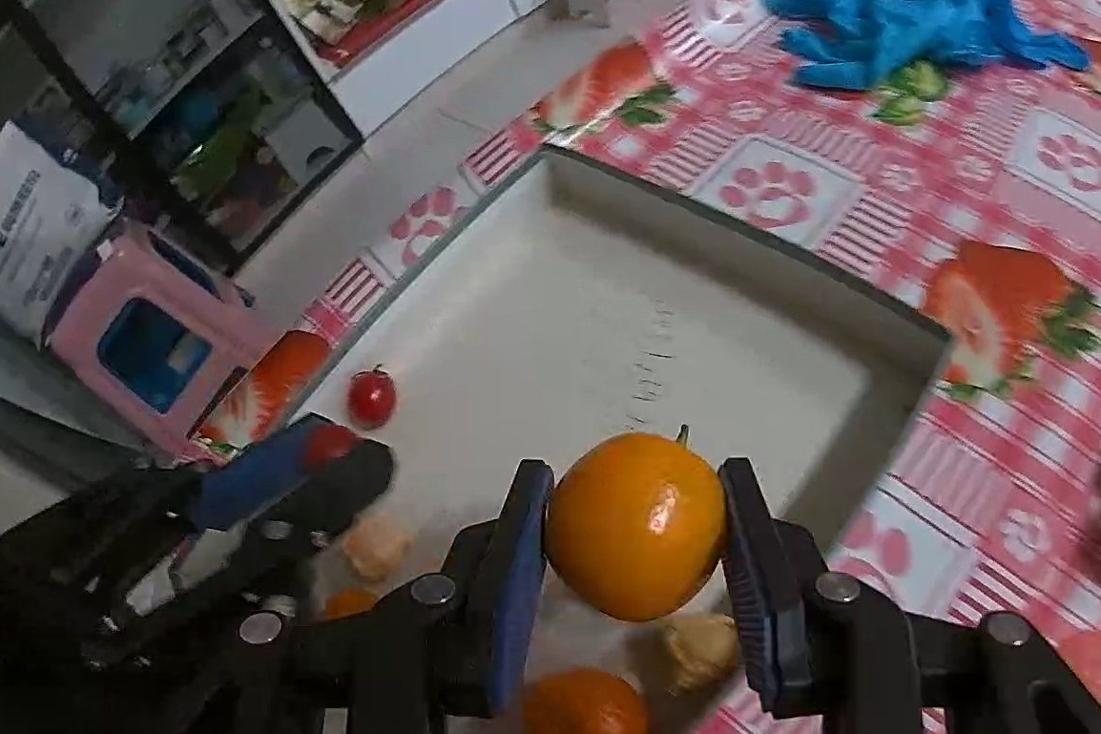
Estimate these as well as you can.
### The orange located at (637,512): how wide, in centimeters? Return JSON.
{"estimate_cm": 3.4}

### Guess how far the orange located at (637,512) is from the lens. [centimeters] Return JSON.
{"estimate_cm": 9.7}

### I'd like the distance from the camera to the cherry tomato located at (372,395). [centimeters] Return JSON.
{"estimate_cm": 24.2}

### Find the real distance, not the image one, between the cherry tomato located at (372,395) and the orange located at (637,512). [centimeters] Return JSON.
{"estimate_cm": 18.6}

